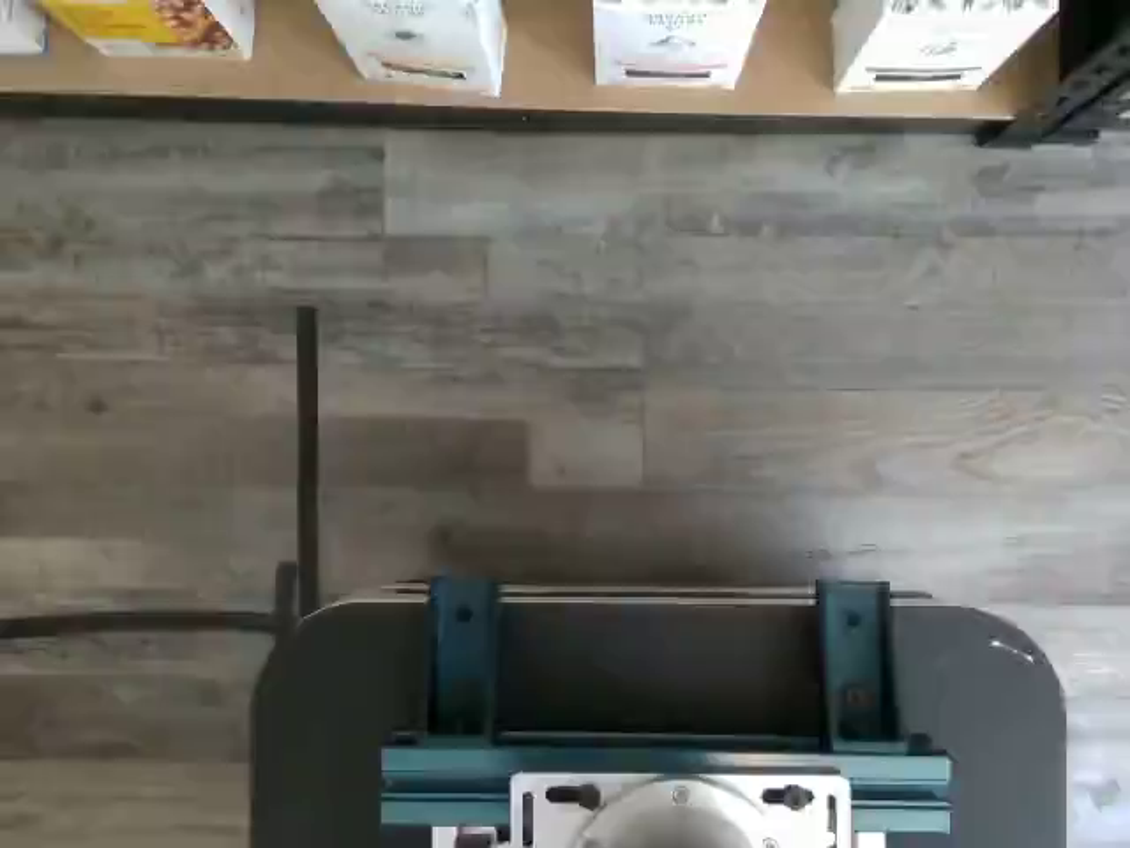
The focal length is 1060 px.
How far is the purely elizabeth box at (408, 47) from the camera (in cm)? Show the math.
Actual size ≈ 12.8 cm
Opposite edges: (343, 47), (504, 47)
Apparent size = 504 − 343 = 161 px
Distance = focal length × actual size ÷ apparent size = 1060 × 12.8 ÷ 161 = 84.3 cm
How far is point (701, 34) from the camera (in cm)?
79.3
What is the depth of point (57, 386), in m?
1.001
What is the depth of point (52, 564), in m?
1.001
